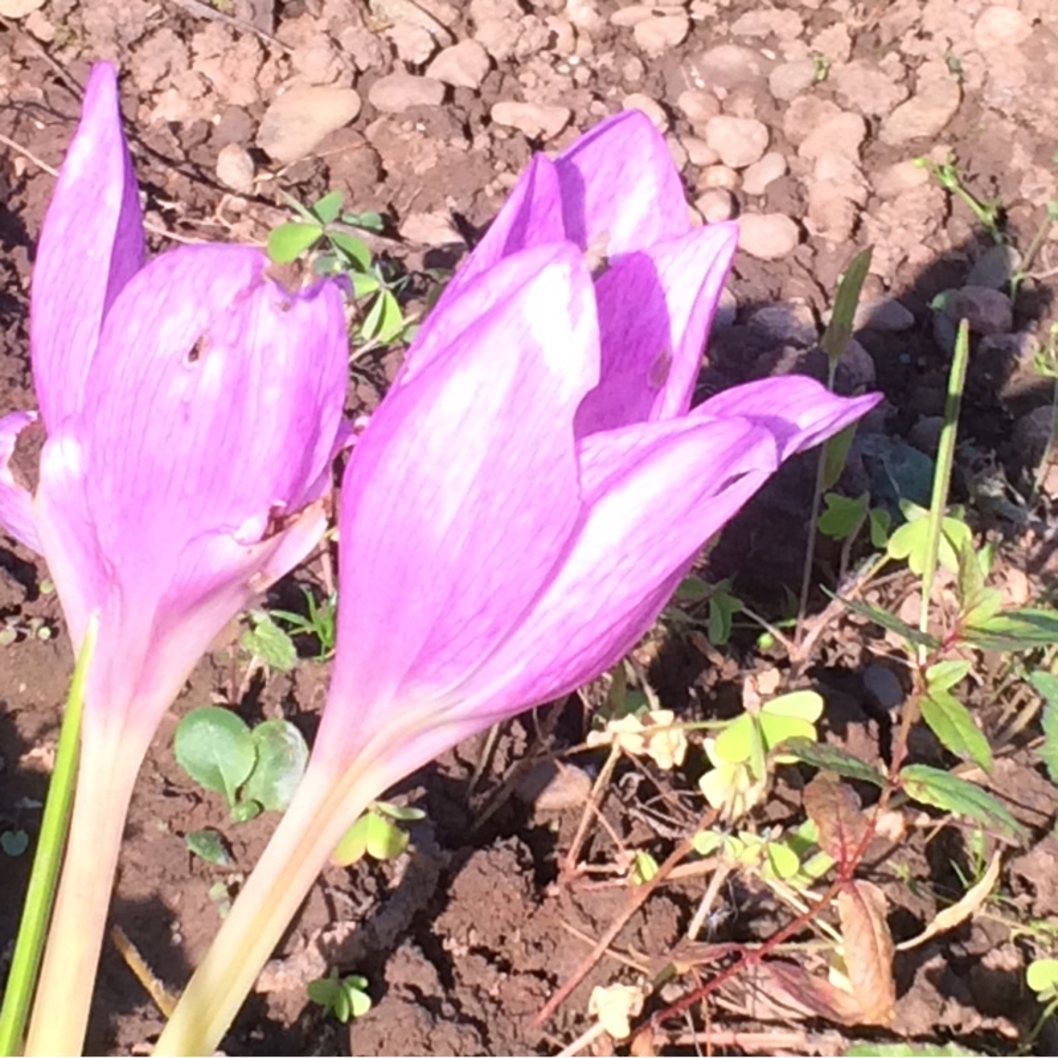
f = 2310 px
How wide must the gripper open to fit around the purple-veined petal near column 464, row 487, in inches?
~0.9 in
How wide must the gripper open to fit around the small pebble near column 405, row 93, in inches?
~0.3 in
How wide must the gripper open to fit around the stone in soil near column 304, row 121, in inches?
~0.5 in
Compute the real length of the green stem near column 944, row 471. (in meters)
~0.044 m
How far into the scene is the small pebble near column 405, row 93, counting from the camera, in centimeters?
~47.5 cm
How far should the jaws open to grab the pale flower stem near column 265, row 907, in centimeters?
~0.6 cm
